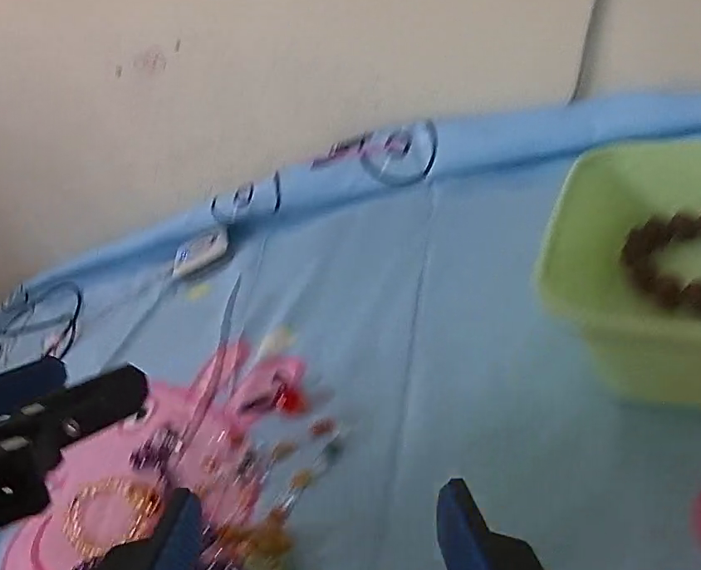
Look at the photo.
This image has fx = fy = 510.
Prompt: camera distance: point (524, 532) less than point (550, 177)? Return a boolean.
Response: True

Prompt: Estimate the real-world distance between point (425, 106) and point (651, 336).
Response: 0.35 m.

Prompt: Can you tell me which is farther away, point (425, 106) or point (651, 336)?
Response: Point (425, 106).

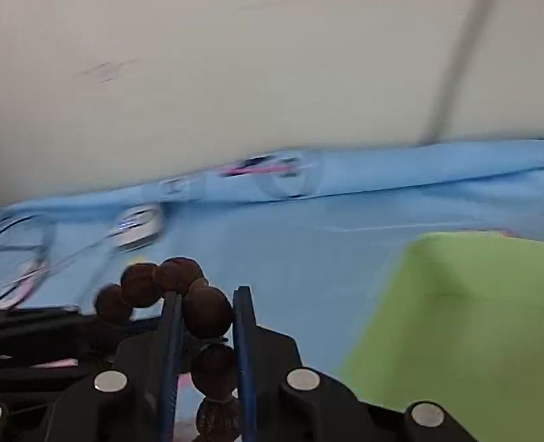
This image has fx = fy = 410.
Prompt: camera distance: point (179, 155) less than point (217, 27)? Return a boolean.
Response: False

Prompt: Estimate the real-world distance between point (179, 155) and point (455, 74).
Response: 0.35 m.

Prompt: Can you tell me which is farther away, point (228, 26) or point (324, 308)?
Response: Point (228, 26).

